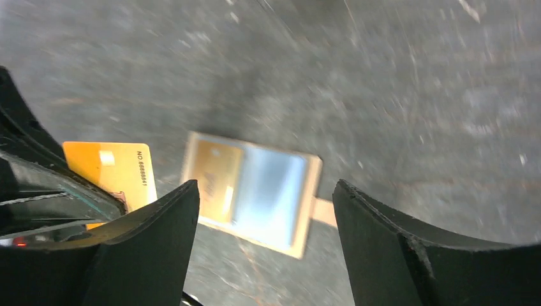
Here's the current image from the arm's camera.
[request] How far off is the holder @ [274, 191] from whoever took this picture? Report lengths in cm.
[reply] 29
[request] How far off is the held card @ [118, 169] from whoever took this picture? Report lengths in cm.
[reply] 18
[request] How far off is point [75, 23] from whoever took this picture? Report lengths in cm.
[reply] 44
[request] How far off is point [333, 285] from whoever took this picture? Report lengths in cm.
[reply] 27
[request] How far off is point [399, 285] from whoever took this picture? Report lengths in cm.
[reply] 7
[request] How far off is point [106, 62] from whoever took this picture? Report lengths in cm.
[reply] 40
